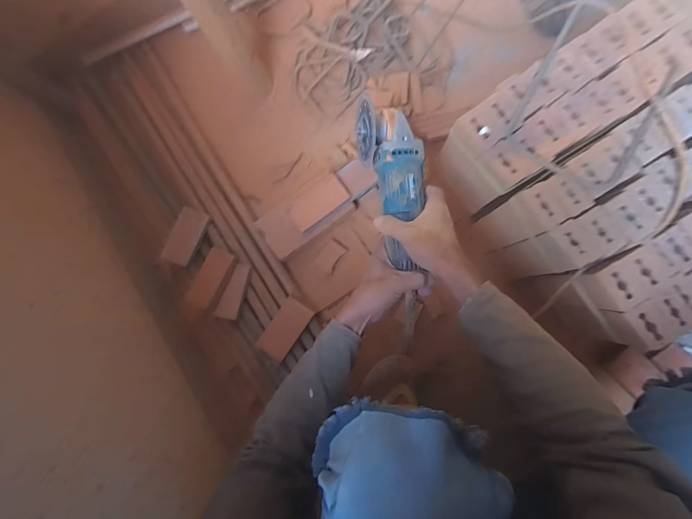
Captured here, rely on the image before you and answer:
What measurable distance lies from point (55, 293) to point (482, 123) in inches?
26.21

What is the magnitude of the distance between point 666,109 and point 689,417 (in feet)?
1.278

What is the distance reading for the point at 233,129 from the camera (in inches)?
29.70

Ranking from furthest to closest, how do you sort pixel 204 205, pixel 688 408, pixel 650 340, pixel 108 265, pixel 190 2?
pixel 204 205 → pixel 108 265 → pixel 190 2 → pixel 650 340 → pixel 688 408

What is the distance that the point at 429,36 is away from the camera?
2.397 ft

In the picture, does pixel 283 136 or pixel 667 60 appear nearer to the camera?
pixel 667 60

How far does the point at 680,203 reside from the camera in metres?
0.433

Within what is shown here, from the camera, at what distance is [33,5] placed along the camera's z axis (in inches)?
27.25

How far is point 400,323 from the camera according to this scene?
0.671 m

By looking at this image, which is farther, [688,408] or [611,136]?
[611,136]

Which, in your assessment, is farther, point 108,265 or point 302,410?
point 108,265

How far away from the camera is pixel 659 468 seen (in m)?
0.270

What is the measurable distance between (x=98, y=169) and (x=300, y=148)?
0.436m

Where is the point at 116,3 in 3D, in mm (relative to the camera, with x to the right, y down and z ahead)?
(-574, -640, 818)

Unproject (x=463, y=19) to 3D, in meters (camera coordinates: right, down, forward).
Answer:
(0.263, -0.537, 0.732)

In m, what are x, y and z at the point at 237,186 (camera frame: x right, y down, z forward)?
(-0.244, -0.163, 0.732)

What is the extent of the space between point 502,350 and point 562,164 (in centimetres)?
28.8

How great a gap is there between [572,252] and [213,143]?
2.404ft

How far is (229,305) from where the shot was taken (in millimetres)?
652

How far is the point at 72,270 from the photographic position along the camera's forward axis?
50.9cm

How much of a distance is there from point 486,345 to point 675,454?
213 millimetres

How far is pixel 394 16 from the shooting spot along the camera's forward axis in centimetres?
68.9

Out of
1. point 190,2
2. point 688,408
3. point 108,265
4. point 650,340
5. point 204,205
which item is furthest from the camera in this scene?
point 204,205
